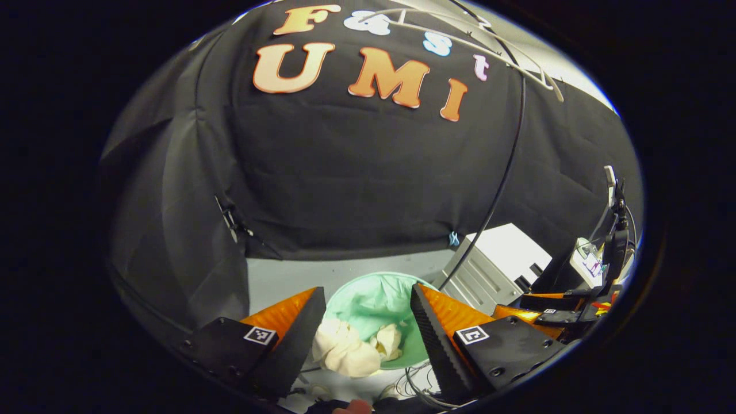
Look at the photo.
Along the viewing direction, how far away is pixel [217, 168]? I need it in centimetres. 55.5 centimetres.
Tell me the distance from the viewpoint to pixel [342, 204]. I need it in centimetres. 90.0 centimetres.
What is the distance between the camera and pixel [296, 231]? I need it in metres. 0.925 metres.
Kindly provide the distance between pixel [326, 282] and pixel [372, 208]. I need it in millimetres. 540 millimetres.
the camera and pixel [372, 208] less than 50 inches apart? Yes.
